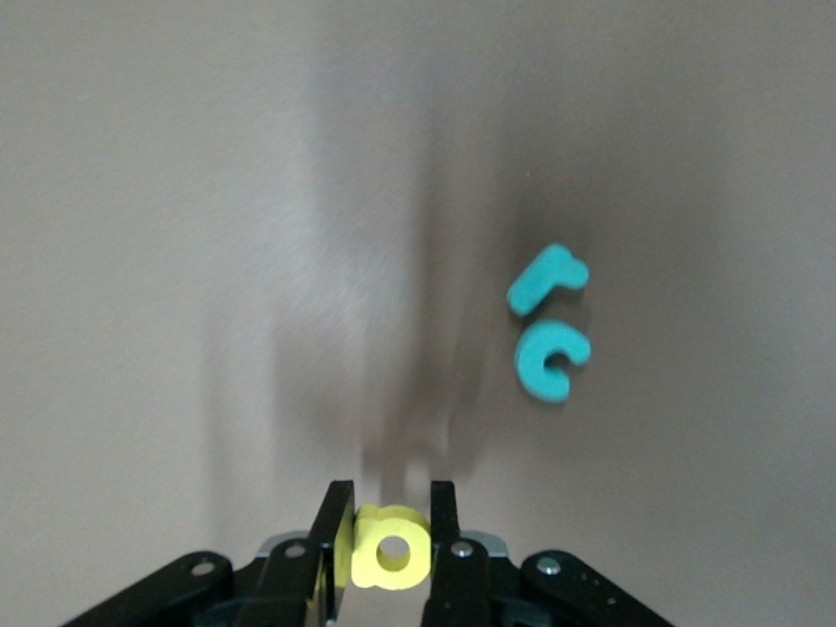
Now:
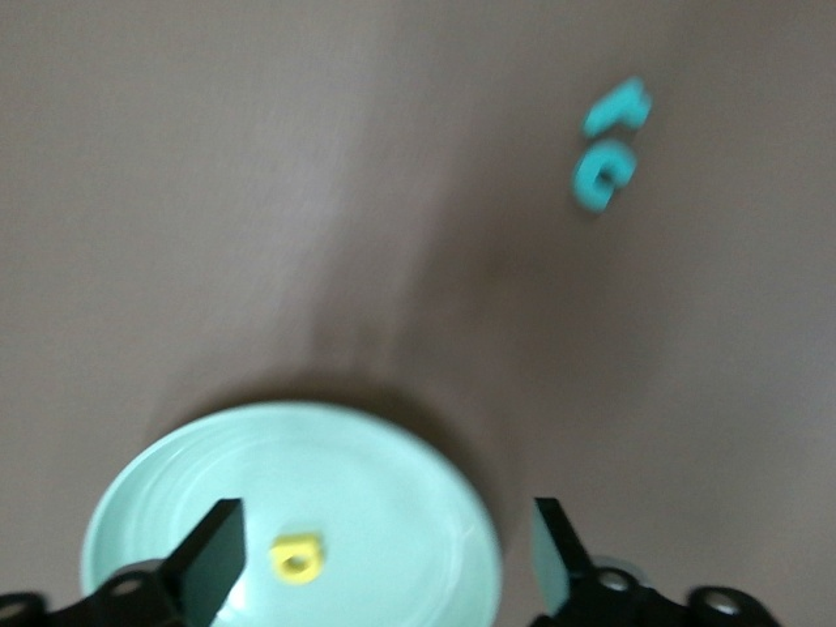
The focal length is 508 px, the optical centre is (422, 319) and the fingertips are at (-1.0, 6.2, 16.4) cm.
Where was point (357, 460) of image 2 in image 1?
out of view
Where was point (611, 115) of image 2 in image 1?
[543, 287]
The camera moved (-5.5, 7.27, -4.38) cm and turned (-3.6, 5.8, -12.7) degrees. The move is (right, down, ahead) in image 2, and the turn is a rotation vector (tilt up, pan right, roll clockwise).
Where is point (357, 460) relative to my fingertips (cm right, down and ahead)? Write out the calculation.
Match in image 1: out of view, so can't triangulate
Depth ≈ 24.4 cm
Right of the camera = (x − centre x) × depth ÷ focal length = (357 − 422) × 24.4 ÷ 508 = -3.1 cm
Down from the camera = (y − centre y) × depth ÷ focal length = (460 − 319) × 24.4 ÷ 508 = 6.8 cm
Offset = (right, down, depth) − fingertips = (-3.1, 6.8, 24.4) − (-1.0, 6.2, 16.4) = (-2.1, 0.6, 8.0) cm
Between the fingers? no
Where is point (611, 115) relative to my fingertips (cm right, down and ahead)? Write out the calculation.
Match in image 1: (543, 287)
Lens distortion: small
Corrected for the turn = (543, 287) rotated by (3.6, -5.8, 12.7) degrees = (498, 277)
Parallax in y = 277 − 115 = 162 px
Pixels from centre = 277 − 319 = -42 px
Depth = (focal length × move down − pixels from centre × move ahead) ÷ parallax = (508 × 7.27 − (-42) × (-4.38)) ÷ 162 = (3693.16 − 183.96) ÷ 162 = 3509.2 ÷ 162 = 21.7 cm
Right of the camera ≈ 8.2 cm
Down from the camera ≈ -8.8 cm
Offset = (right, down, depth) − fingertips = (8.2, -8.8, 21.7) − (-1.0, 6.2, 16.4) = (9.2, -15.0, 5.3) cm
Between the fingers? no
